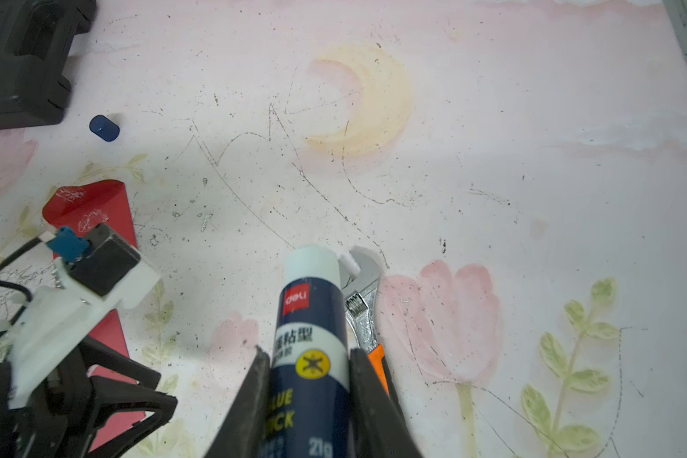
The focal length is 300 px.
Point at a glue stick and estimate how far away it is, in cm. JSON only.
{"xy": [308, 416], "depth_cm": 6.9}
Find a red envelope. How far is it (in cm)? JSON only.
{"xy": [86, 206], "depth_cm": 38.1}
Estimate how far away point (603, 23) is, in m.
0.333
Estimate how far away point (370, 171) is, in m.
0.329
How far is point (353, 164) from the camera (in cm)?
33.5
